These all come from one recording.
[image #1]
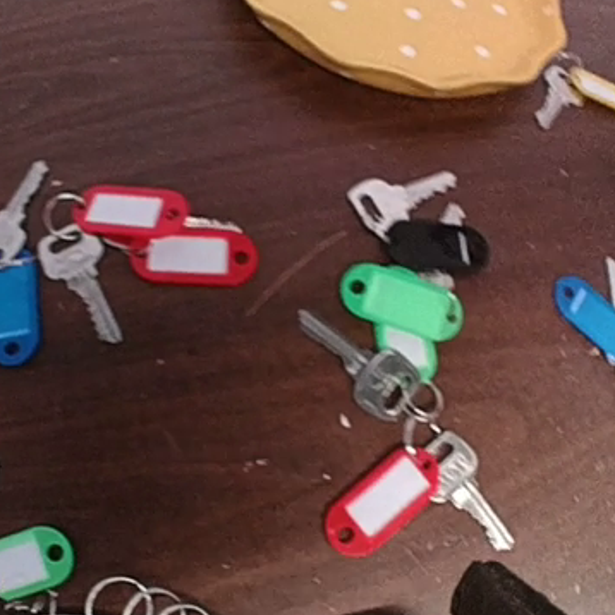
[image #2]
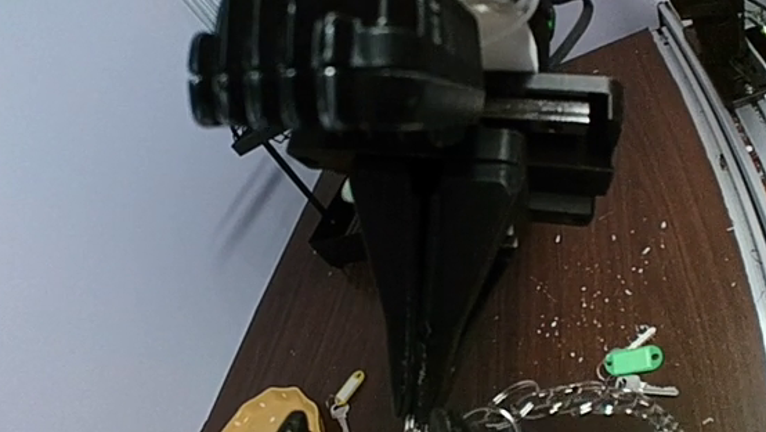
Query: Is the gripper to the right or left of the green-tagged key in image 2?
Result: left
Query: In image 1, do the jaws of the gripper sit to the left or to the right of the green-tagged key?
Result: right
